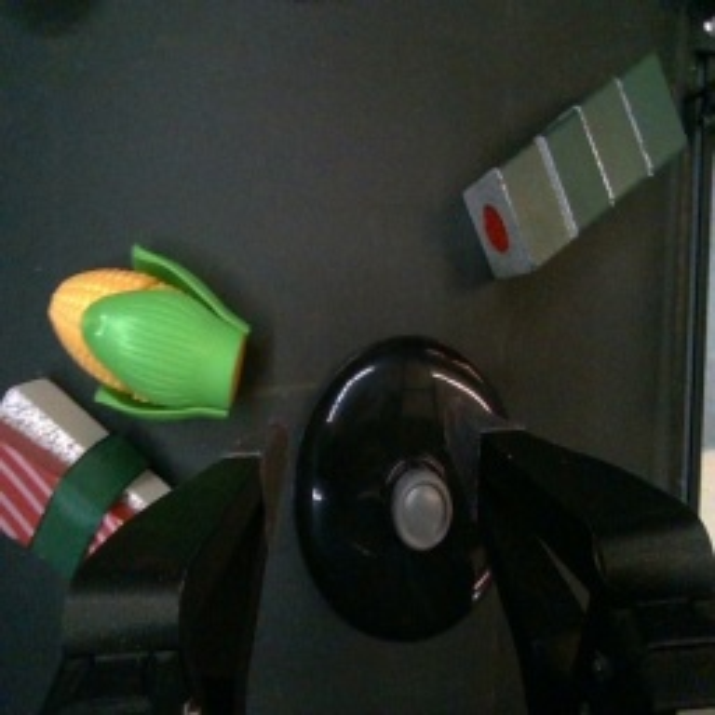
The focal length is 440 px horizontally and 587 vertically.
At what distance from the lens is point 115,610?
6.9 cm

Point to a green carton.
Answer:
[573, 168]

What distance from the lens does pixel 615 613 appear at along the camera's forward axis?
0.071m

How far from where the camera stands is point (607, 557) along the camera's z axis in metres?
0.071

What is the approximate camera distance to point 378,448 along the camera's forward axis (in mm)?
205

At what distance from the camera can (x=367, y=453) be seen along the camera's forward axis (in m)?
0.205

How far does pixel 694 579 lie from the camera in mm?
72

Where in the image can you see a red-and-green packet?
(68, 481)

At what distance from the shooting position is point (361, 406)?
0.675 feet

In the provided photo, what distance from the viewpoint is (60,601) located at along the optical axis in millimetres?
214
